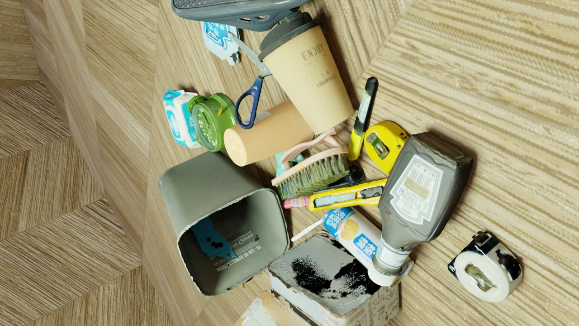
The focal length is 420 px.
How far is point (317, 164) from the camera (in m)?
0.57
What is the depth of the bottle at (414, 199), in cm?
48.5
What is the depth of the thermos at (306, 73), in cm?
53.5
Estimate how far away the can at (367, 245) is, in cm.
59.7
